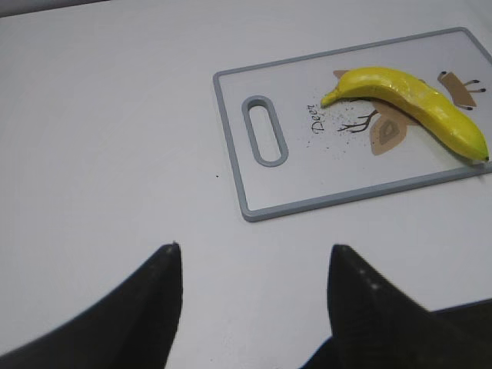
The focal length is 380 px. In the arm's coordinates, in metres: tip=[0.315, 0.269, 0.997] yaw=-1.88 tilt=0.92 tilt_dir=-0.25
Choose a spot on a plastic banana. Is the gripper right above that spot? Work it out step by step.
Plastic banana: pixel (393, 86)
Going straight down, the gripper lands at: (271, 358)
Offset right in the image ≈ 0.142 m
Offset up in the image ≈ 0.267 m
Image right, in the arm's axes = (cos(yaw), sin(yaw)) = (cos(-1.88), sin(-1.88)) = (-0.304, -0.953)
Image up, in the arm's axes = (-sin(yaw), cos(yaw)) = (0.953, -0.304)
Move = offset right * image right + offset up * image up = 0.142 * (-0.304, -0.953) + 0.267 * (0.953, -0.304) = (0.211, -0.216) m
Target = tip + move = (0.315, 0.269) + (0.211, -0.216) = (0.526, 0.053) m
Length of the move = sqrt(0.211^2 + (-0.216)^2) = 0.302 m
Lined up (within 0.02 m)? 0.302 >= 0.02, so no
